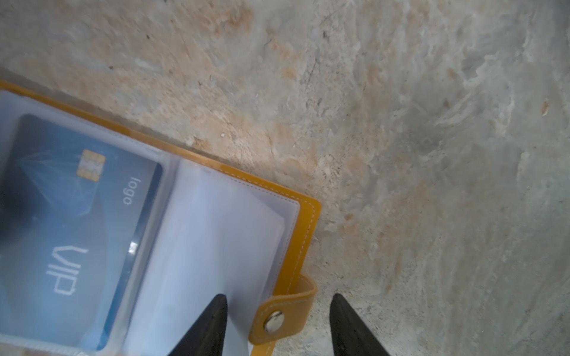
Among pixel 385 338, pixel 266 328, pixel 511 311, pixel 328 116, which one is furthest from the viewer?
pixel 511 311

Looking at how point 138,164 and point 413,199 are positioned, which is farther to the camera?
point 413,199

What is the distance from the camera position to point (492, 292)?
15.2 cm

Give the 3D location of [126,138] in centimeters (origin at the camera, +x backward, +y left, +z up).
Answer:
(-8.9, 6.6, 2.2)

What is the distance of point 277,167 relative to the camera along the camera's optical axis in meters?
0.111

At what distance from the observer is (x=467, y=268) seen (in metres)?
0.145

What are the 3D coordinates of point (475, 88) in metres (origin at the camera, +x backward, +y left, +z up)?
(-0.132, -0.133, 0.064)

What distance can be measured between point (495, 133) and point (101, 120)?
9.28 inches

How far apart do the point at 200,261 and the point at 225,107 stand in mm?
74

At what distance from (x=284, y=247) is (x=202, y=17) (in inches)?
4.58

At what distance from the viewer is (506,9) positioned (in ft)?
0.430

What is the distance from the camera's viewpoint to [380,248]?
0.424ft

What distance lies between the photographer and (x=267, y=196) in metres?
0.107

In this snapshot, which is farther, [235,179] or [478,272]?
[478,272]

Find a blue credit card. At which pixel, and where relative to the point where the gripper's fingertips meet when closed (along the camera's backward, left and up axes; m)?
[70,221], offset (0.009, 0.086, 0.039)

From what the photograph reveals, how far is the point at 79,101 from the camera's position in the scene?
0.091 m

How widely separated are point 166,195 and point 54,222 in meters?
0.044

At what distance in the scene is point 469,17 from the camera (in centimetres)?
12.7
